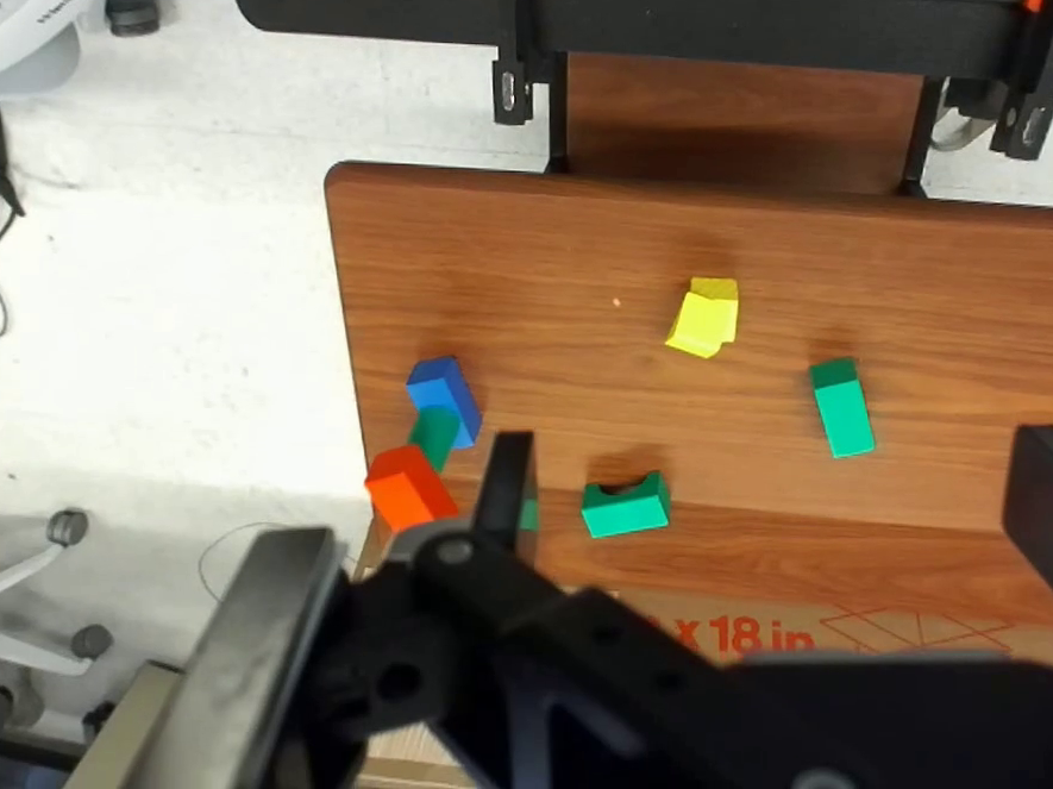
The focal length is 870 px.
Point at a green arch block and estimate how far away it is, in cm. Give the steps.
Location: (627, 506)
Edge pixels: (581, 514), (670, 497)
Apparent span = sqrt((670 - 581)^2 + (514 - 497)^2) = 91 px
True span ≈ 6.8 cm
Distance from the camera = focal length * true span / apparent span = 870 * 6.8 / 91 = 65.0 cm
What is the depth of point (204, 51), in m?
1.253
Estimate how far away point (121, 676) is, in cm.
207.3
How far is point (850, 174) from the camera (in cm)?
119.1
